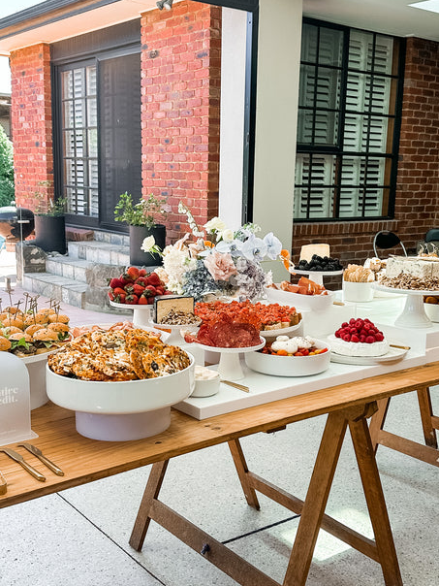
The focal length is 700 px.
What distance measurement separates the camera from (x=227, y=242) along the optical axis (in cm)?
238

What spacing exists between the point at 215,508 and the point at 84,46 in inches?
268

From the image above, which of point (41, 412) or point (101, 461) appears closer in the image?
point (101, 461)

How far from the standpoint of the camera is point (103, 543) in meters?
2.42

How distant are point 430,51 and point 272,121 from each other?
3.12 m

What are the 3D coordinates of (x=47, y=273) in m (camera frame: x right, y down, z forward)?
(-1.91, -0.22, 7.78)

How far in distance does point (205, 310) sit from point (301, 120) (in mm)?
5166

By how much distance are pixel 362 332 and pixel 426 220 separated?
6476 millimetres

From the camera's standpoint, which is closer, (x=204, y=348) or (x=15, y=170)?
(x=204, y=348)

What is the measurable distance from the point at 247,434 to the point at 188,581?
949 mm

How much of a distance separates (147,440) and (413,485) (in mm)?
1873

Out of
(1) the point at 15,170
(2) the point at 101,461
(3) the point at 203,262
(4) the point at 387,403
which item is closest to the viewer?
(2) the point at 101,461

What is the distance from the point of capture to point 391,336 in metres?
2.31

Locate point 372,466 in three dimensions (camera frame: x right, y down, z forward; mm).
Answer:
(454, 513, 2057)

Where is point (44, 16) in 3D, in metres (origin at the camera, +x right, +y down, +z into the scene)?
(-1.83, -2.89, 7.37)

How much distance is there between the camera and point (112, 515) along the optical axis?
2627 mm

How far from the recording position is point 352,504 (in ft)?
8.98

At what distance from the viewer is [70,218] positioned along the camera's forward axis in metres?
8.87

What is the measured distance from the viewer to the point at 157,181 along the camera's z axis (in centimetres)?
670

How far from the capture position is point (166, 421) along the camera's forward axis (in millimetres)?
1535

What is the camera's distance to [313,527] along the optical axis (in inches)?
73.5

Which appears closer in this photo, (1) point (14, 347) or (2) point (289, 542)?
(1) point (14, 347)

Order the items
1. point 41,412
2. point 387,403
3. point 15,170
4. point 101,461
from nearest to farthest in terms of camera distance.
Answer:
point 101,461 → point 41,412 → point 387,403 → point 15,170
